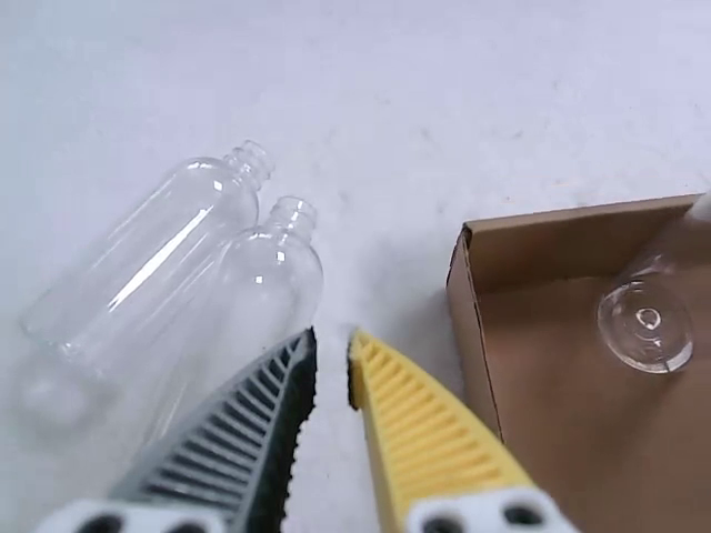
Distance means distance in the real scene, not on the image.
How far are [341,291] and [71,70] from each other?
22.9 cm

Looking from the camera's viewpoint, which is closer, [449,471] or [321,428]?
[449,471]

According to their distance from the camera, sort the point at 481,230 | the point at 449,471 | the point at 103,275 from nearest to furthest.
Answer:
the point at 449,471, the point at 481,230, the point at 103,275

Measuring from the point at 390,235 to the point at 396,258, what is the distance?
0.01 m

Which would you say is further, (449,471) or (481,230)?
(481,230)

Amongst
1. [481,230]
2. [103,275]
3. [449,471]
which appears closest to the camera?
[449,471]

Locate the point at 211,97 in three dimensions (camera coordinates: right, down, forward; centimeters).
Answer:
(-8.3, -9.7, 28.5)

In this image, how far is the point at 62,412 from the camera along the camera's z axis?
0.21 meters

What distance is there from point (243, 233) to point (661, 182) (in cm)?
19.5

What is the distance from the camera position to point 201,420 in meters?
0.10

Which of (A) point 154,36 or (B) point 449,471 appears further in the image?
(A) point 154,36

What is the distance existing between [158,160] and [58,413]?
13.3 cm

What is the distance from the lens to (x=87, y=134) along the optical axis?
281 millimetres

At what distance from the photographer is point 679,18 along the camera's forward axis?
0.27 metres

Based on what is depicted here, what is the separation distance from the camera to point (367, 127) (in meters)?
0.26

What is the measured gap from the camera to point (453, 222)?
0.23 m

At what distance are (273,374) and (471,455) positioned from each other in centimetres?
4.8

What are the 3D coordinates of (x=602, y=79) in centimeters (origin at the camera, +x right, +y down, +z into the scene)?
(12.5, -9.6, 25.8)

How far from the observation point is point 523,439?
0.618 ft

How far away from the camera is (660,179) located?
23.0 centimetres

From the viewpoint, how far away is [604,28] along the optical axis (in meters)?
0.27

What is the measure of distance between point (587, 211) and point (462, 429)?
108mm

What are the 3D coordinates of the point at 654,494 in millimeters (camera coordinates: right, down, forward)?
(105, 80, 177)
